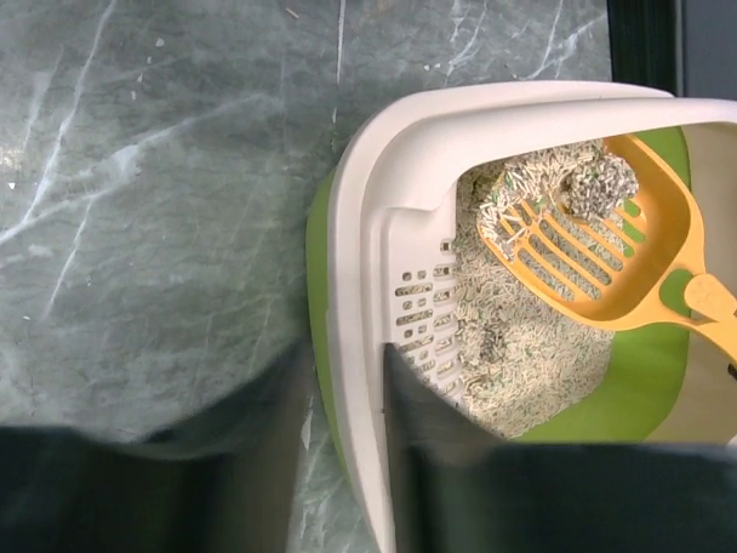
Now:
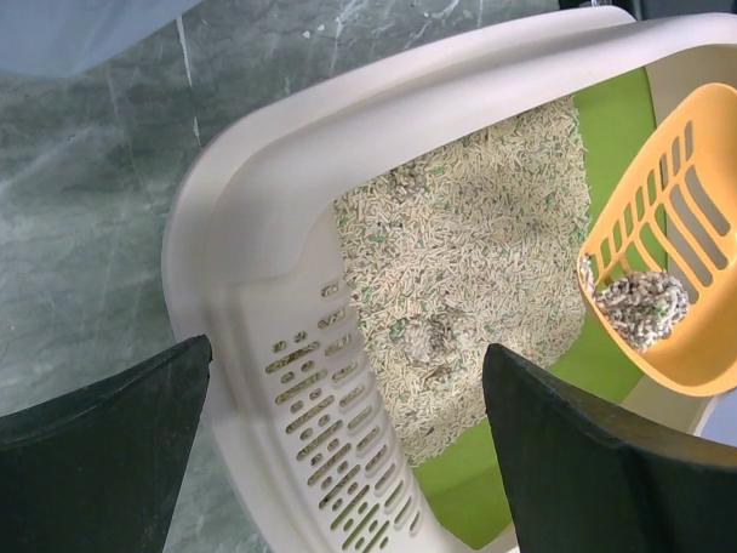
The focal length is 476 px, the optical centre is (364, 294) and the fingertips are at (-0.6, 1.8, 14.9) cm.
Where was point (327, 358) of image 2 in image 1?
[434, 303]
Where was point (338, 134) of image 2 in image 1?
[481, 120]
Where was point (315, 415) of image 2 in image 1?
[418, 348]
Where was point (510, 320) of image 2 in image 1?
[546, 350]
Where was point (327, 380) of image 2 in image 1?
[431, 321]
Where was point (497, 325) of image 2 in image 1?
[535, 351]
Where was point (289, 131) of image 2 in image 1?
[441, 112]
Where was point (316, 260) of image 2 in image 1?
[443, 216]
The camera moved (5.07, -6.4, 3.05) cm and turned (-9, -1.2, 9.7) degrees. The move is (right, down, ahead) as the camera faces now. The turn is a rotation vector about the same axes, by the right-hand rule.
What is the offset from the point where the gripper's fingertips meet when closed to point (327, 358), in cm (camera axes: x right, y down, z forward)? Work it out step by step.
In image 1: (434, 303)
Lens distortion: small
Corrected for the turn = (434, 303) rotated by (9, 1.2, -9.7) degrees = (439, 215)
Parallax in y = 215 - 358 = -143 px
Pixels from centre = 215 - 294 = -79 px
Depth = (focal length * move down - pixels from centre * move ahead) / parallax = (476 * (-6.4) - (-79) * 3.05) / (-143) = (-3046.4 - (-240.95)) / (-143) = -2805.45 / (-143) = 19.6 cm
Right of the camera = (x - centre x) * depth / focal length = (327 - 364) * 19.6 / 476 = -1.5 cm
Down from the camera = (y - centre y) * depth / focal length = (358 - 294) * 19.6 / 476 = 2.6 cm
Offset = (right, down, depth) - fingertips = (-1.5, 2.6, 19.6) - (-0.6, 1.8, 14.9) = (-0.9, 0.8, 4.7) cm
Between the fingers? no
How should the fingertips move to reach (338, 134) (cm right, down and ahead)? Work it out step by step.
In image 1: (481, 120)
Lens distortion: small
Corrected for the turn = (481, 120) rotated by (9, 1.2, -9.7) degrees = (461, 8)
Parallax in y = 8 - 134 = -126 px
Pixels from centre = 8 - 294 = -286 px
Depth = (focal length * move down - pixels from centre * move ahead) / parallax = (476 * (-6.4) - (-286) * 3.05) / (-126) = (-3046.4 - (-872.3)) / (-126) = -2174.1 / (-126) = 17.3 cm
Right of the camera = (x - centre x) * depth / focal length = (338 - 364) * 17.3 / 476 = -0.9 cm
Down from the camera = (y - centre y) * depth / focal length = (134 - 294) * 17.3 / 476 = -5.8 cm
Offset = (right, down, depth) - fingertips = (-0.9, -5.8, 17.3) - (-0.6, 1.8, 14.9) = (-0.3, -7.6, 2.4) cm
Between the fingers? no
